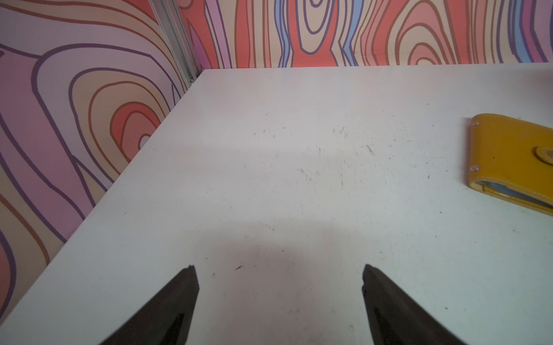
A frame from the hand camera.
Along the gripper's pointing direction, the yellow wallet at (500, 161) lies ahead of the fingertips by 0.11 m.
On the wrist cam picture, the yellow wallet at (500, 161) is away from where the fingers aim, vertically, by 0.01 m up.
Aligning the TCP with the yellow wallet at (500, 161) requires a shift to the right.
